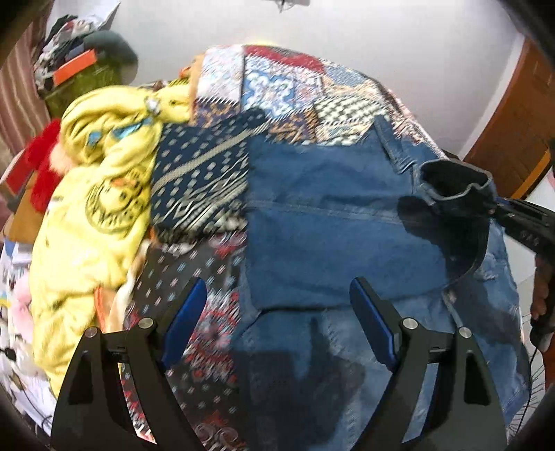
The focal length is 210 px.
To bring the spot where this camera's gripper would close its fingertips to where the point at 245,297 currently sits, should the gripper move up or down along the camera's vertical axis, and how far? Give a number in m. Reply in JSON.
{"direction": "down", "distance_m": 0.034}

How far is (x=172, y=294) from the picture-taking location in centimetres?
18.5

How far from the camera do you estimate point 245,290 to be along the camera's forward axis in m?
0.195

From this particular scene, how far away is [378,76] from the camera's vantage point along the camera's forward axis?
3.586 feet

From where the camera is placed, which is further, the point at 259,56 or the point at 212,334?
the point at 259,56

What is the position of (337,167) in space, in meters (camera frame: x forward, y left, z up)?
(0.262, -0.077, 0.075)

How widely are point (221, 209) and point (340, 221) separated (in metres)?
0.132

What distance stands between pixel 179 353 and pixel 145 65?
1.610 meters

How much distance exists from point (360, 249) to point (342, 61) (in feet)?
4.589

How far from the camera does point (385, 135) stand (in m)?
0.291

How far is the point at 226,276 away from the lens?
20.7 cm

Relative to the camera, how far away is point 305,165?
0.826ft

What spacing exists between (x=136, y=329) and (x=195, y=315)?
3.2cm

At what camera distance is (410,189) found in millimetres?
273

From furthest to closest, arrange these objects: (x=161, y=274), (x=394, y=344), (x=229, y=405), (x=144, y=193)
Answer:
(x=144, y=193), (x=161, y=274), (x=229, y=405), (x=394, y=344)

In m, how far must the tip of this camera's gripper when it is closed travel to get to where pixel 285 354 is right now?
0.078

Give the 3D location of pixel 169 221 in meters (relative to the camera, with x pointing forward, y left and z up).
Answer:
(0.225, 0.125, 0.004)

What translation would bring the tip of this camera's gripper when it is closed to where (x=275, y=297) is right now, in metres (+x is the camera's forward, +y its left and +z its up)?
(0.050, 0.002, -0.029)

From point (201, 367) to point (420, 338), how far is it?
18.5cm

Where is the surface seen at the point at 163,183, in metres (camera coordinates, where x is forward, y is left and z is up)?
(0.248, 0.149, 0.055)

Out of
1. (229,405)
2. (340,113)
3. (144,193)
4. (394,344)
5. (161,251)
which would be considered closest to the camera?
(394,344)

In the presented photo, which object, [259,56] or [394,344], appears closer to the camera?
[394,344]

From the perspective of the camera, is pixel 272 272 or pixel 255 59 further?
pixel 255 59

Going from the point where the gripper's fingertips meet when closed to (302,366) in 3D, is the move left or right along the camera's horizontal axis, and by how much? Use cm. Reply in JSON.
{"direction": "right", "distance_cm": 2.1}

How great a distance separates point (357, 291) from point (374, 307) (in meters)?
0.017

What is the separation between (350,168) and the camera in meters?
0.265

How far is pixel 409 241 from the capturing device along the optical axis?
220 millimetres
